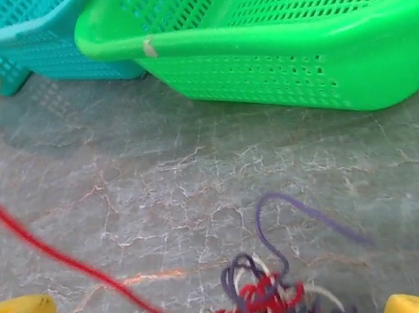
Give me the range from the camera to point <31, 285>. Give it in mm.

About 306 millimetres

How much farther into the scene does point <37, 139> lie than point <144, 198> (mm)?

About 145 millimetres

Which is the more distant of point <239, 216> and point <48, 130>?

Point <48, 130>

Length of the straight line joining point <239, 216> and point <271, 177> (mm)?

About 32 millimetres

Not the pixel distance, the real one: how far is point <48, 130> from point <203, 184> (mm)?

About 249 millimetres

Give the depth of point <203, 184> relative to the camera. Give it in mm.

About 268 millimetres

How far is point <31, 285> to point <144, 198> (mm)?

About 122 millimetres

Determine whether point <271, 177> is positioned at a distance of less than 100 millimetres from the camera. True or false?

False

